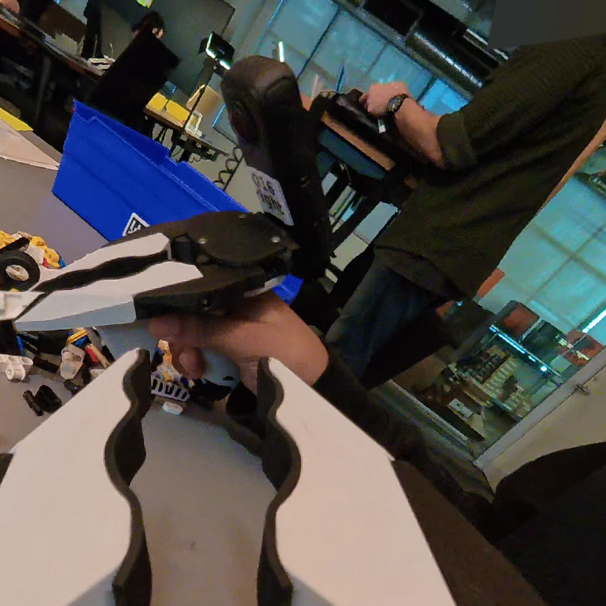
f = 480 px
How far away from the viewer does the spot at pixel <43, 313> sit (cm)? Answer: roughly 23.1 cm
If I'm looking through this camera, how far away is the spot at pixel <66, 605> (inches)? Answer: roughly 2.1 in
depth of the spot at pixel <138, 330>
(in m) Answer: roughly 0.267 m
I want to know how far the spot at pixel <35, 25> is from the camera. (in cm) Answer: roughly 238.2 cm
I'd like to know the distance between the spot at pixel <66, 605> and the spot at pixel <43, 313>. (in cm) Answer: roughly 20.8 cm
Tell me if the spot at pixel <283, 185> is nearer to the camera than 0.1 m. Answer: no
